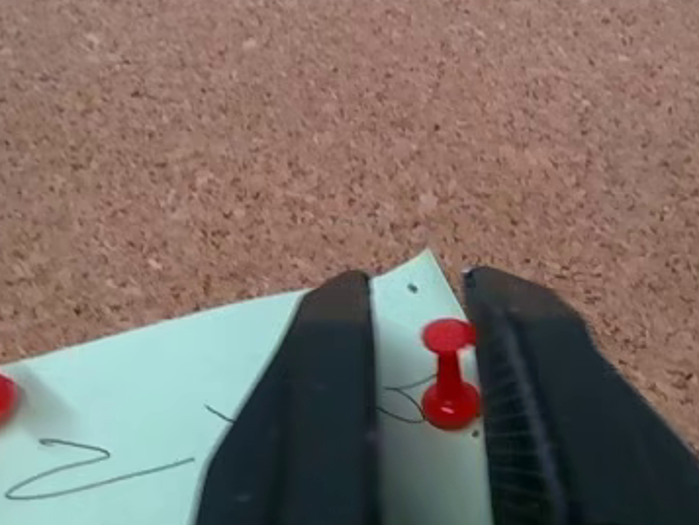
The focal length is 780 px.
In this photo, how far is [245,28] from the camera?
0.17m

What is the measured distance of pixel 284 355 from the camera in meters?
0.08

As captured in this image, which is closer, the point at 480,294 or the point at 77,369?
the point at 480,294

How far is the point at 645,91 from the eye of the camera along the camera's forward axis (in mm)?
155

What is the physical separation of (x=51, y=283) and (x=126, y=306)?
0.01m

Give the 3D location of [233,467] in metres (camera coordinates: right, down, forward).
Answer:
(-0.010, 0.018, 0.068)

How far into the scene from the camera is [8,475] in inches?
4.01

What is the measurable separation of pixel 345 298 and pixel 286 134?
6.5 centimetres

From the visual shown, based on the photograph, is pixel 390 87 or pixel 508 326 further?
pixel 390 87

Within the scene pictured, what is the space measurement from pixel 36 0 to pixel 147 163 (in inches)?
2.86

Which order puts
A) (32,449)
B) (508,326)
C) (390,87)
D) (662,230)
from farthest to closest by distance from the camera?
(390,87)
(662,230)
(32,449)
(508,326)

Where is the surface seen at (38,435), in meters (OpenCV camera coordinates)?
(-0.042, 0.024, 0.106)

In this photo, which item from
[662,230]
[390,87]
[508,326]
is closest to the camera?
[508,326]

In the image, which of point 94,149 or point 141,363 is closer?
point 141,363

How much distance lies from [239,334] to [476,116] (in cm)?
6.6

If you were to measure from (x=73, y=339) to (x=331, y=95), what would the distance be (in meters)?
0.07

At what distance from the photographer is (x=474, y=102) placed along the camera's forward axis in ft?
0.50

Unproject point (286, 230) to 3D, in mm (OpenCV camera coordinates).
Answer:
(-11, -6, 131)

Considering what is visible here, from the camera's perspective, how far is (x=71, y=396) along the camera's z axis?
110 millimetres

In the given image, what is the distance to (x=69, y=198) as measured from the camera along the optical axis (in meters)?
0.14

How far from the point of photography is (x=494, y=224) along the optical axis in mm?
131

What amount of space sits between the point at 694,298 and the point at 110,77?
0.12 meters

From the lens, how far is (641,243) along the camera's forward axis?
0.420ft
